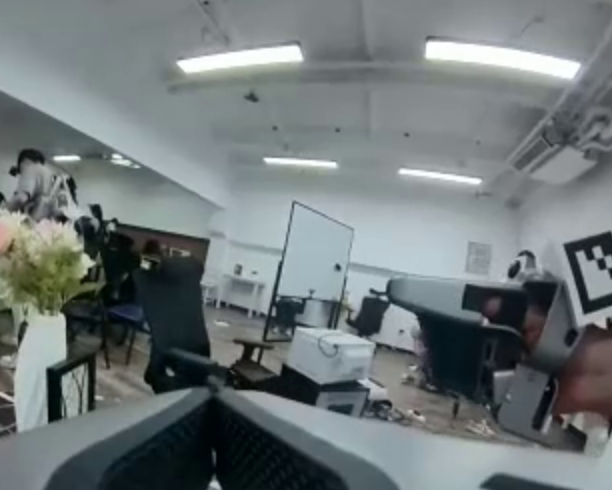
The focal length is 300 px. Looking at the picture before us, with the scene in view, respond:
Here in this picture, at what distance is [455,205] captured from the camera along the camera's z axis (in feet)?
18.45

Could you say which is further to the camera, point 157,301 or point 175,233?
point 175,233

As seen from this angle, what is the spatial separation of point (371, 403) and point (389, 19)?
3660 mm

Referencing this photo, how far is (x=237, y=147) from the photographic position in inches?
215.38

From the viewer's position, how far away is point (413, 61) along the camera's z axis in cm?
321.4

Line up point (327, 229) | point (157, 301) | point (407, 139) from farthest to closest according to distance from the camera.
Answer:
point (407, 139), point (327, 229), point (157, 301)

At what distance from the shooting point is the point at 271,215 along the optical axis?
6.00 m

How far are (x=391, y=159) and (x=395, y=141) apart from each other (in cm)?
43.6

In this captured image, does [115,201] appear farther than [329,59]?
Yes

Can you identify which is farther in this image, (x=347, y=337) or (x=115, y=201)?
(x=115, y=201)

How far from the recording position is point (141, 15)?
8.409 feet

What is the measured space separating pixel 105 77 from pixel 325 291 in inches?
141.28

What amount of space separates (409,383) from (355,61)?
12.960ft

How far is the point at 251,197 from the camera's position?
608.5 centimetres

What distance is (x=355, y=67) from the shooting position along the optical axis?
3.30 m

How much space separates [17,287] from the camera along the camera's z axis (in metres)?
0.25

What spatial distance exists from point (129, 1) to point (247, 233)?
14.630 feet

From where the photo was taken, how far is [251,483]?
83 mm

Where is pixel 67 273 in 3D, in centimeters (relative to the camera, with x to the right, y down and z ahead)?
(-30.2, 3.8, 30.5)

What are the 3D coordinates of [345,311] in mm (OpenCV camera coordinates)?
(724, 1183, 5579)

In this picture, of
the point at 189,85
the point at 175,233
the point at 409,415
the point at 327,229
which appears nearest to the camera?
the point at 409,415

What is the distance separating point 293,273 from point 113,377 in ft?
6.00

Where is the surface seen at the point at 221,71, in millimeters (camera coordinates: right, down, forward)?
(-1000, -2323, 3557)
